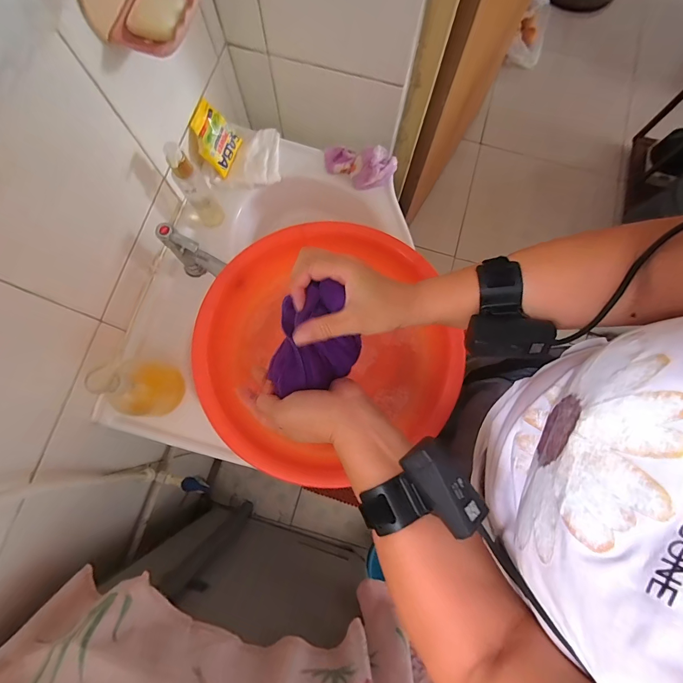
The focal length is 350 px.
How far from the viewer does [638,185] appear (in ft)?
4.501

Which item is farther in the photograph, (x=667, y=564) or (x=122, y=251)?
(x=122, y=251)

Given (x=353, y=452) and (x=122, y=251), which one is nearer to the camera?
(x=353, y=452)

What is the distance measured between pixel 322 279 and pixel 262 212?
0.488 metres

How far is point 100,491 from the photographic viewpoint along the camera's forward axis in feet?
2.272

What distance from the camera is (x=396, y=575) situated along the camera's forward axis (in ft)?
0.886

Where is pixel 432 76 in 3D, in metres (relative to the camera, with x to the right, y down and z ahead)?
(0.171, -0.497, 0.662)

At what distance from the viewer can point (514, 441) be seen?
325 mm

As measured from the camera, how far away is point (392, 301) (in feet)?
1.065

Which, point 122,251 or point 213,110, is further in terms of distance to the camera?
point 213,110

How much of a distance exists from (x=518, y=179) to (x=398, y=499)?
1.775m

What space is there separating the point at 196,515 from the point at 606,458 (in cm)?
121.2

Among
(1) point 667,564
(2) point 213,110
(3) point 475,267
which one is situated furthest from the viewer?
(2) point 213,110

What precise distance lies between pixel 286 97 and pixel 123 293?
493 millimetres

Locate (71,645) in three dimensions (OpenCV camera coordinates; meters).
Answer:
(-0.314, 0.354, 0.411)

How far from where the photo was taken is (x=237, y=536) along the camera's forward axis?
941 millimetres

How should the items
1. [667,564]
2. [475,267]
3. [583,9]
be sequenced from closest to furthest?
[667,564] < [475,267] < [583,9]

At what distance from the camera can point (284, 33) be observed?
23.20 inches

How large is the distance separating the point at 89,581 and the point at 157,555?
0.972 ft

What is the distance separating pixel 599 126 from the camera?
4.795 feet

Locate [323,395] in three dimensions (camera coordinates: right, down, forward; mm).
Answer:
(-16, 49, 320)

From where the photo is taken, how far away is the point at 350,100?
68.0cm

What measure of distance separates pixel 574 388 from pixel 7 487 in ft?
1.972
